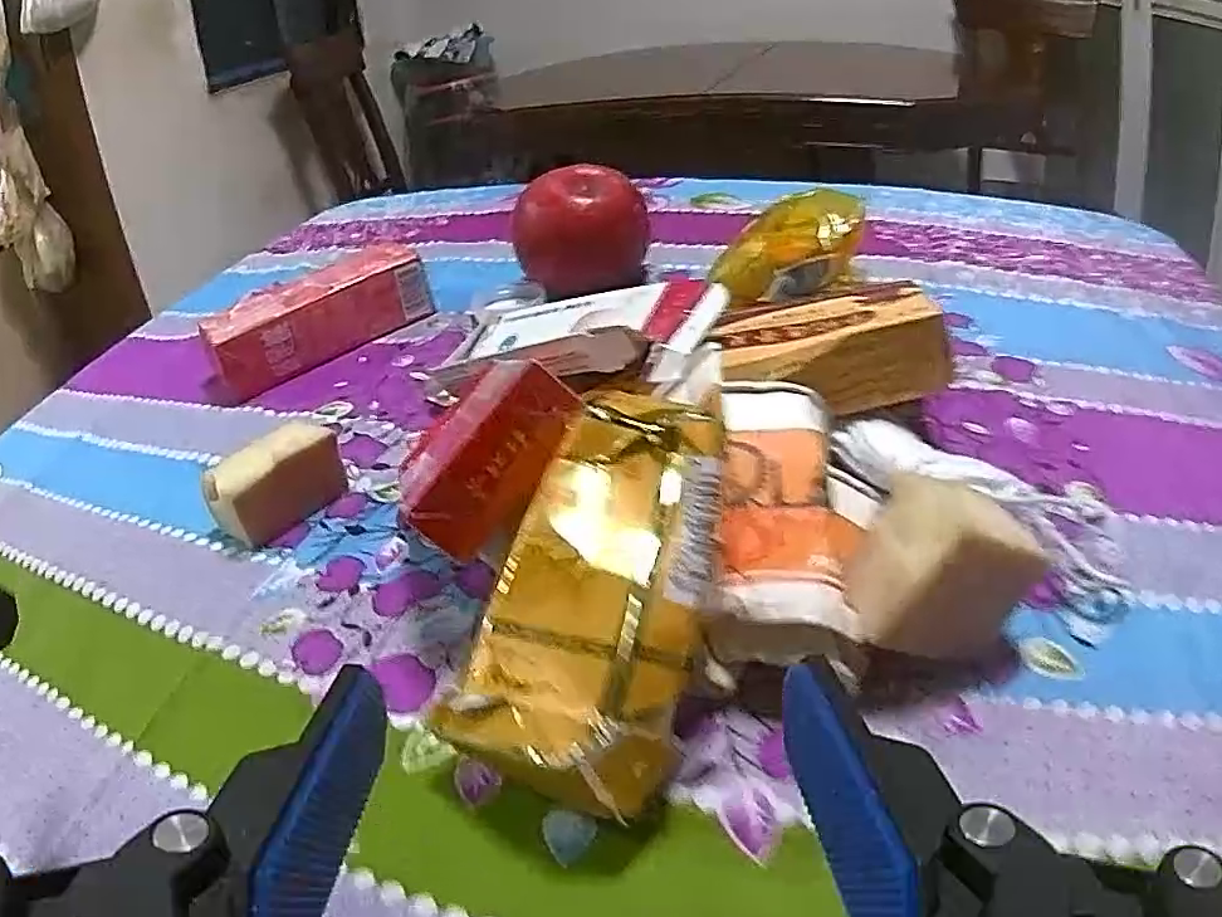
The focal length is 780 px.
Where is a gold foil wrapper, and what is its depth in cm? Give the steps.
Position in the image: (583, 648)
Endpoints: (531, 785), (708, 412)
Size in pixels = sqrt((708 - 531)**2 + (785 - 412)**2) = 413 px
True size ~ 9.7 cm
Distance = focal length * true size / size in pixels = 780 * 9.7 / 413 = 18.3 cm
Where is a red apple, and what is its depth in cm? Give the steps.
Position in the image: (577, 223)
Endpoints: (514, 242), (647, 216)
Size in pixels = sqrt((647 - 514)**2 + (242 - 216)**2) = 136 px
True size ~ 7.5 cm
Distance = focal length * true size / size in pixels = 780 * 7.5 / 136 = 43.0 cm
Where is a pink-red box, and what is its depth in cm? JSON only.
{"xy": [283, 330], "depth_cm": 38.6}
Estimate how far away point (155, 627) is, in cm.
25.0
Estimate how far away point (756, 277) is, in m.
0.370
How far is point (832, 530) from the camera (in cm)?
20.2
